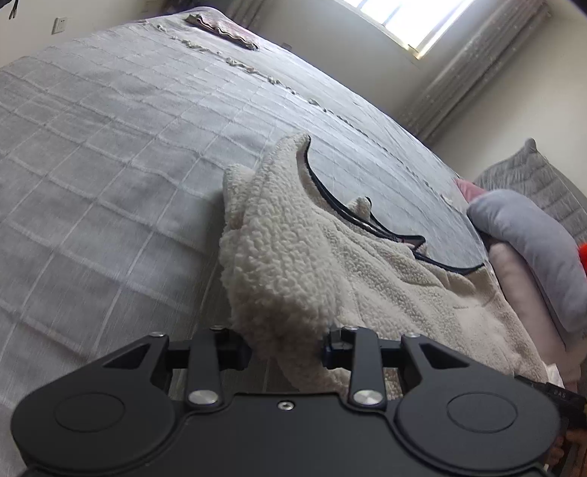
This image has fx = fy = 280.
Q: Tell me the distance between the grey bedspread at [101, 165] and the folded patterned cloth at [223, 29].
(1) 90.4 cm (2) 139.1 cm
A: (1) 90.4 cm
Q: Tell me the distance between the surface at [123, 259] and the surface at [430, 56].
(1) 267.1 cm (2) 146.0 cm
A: (1) 267.1 cm
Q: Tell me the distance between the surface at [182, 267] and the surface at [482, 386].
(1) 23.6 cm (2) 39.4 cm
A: (1) 23.6 cm
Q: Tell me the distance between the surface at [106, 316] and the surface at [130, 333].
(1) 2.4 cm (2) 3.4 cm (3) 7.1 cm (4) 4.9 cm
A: (1) 2.4 cm
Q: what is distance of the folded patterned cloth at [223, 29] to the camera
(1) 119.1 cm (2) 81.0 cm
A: (2) 81.0 cm
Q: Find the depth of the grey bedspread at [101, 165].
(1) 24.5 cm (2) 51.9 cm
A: (1) 24.5 cm
